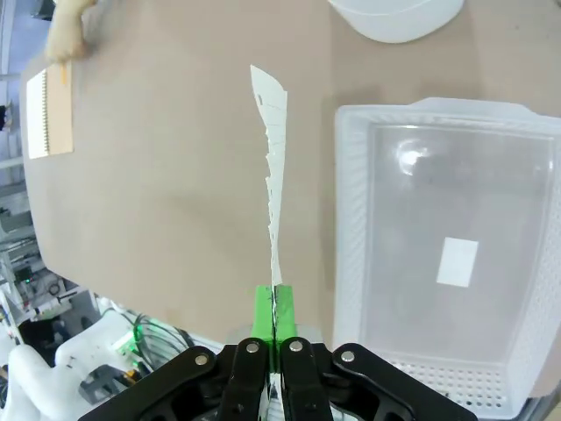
**whether pixel (516, 82) is farther from the viewer than pixel (147, 20)
Answer in JSON.**
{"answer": false}

**whether pixel (52, 166) is farther from the viewer than pixel (227, 242)
Answer in JSON.**
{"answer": true}

**Taking 20cm as the threshold, is pixel (307, 60) beyond it from the camera? Answer in JSON.**
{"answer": true}

**Report the depth value at pixel (398, 199). In centimeters, please. No need to be exact. Answer in JSON.**
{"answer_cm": 30}

**Camera-to-pixel (438, 365) range? In centimeters, please. No need to be exact. Answer in JSON.**
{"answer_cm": 31}

